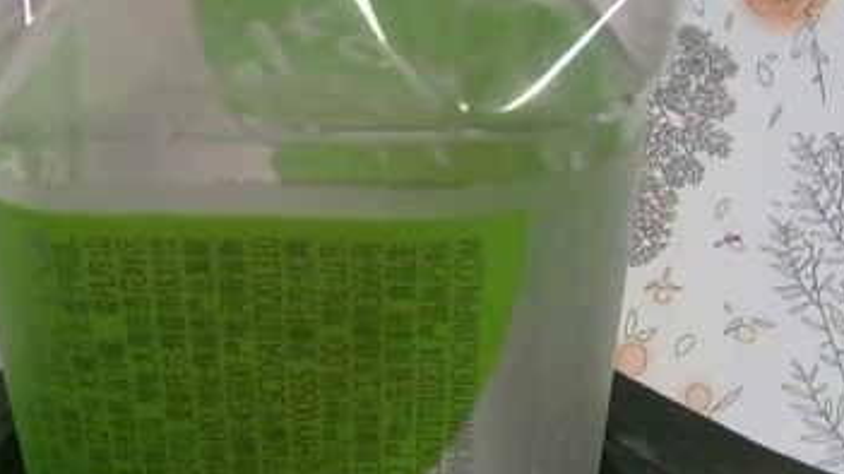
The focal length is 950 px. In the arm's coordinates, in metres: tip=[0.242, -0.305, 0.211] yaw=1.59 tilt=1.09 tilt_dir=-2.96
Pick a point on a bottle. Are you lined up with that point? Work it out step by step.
Bottle: pixel (275, 323)
Going straight down, the gripper lands at: (318, 310)
Gap right in the picture: about 0.025 m, ignoring height (the point only appears left of the landing spot because of the viewpoint)
Gap up in the picture: about -0.006 m
Picture right, in the arm's axes = (cos(yaw), sin(yaw)) = (cos(1.59), sin(1.59)) = (-0.019, 1.000)
Picture up, in the arm's axes = (-sin(yaw), cos(yaw)) = (-1.000, -0.019)
Move = gap right * picture right + gap up * picture up = 0.025 * (-0.019, 1.000) + (-0.006) * (-1.000, -0.019) = (0.006, 0.025) m
New position = tip + move = (0.242, -0.305) + (0.006, 0.025) = (0.248, -0.280) m
Distance to move = sqrt(0.006^2 + 0.025^2) = 0.026 m
Lined up (within 0.02 m)? 0.026 >= 0.02, so no
